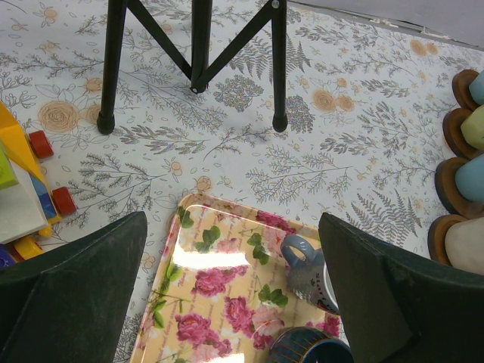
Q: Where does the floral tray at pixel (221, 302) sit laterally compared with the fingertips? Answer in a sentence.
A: Laterally, the floral tray at pixel (221, 302) lies away from the gripper tips by 15 mm to the left.
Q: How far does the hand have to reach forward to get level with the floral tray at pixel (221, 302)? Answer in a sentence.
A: Measured along the approach axis, the fingertips are short of the floral tray at pixel (221, 302) by 23 mm.
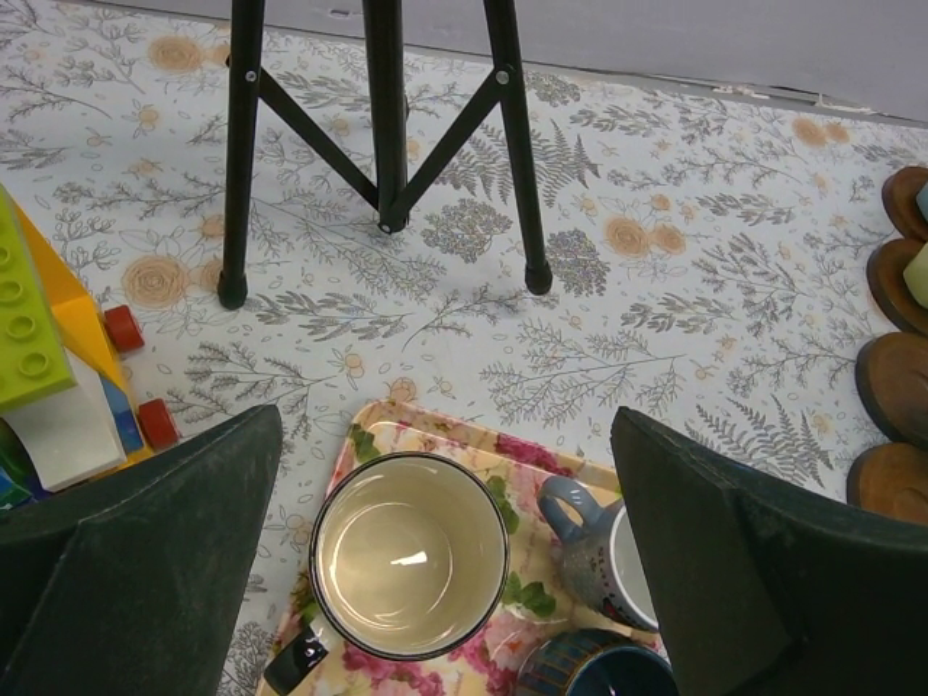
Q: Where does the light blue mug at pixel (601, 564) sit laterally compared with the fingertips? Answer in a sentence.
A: Laterally, the light blue mug at pixel (601, 564) lies away from the gripper tips by 74 mm to the right.
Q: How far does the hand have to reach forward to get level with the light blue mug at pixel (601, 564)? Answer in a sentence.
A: Measured along the approach axis, the fingertips are short of the light blue mug at pixel (601, 564) by 16 mm.
